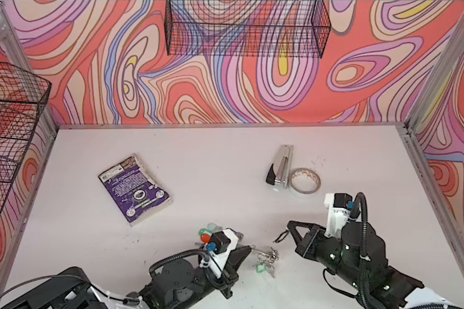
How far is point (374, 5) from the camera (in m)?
0.995
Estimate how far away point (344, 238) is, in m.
0.635
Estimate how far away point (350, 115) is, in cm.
127.1
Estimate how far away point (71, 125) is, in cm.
126.6
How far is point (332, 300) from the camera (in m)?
0.878
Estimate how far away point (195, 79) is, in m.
1.158
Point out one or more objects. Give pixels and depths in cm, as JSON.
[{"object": "silver black stapler", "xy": [278, 175], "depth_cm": 108.3}, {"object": "clear tape roll", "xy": [305, 182], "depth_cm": 109.2}]
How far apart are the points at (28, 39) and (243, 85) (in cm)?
62.4
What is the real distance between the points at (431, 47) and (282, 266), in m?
0.756
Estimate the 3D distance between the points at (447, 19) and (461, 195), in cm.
47.9
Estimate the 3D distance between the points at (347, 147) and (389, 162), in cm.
13.1
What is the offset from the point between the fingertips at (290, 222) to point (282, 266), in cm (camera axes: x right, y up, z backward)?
-0.1, -12.4, -10.2
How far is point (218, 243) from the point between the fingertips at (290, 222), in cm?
21.7
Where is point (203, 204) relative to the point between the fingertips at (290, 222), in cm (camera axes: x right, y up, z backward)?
-20.2, 1.6, -21.2
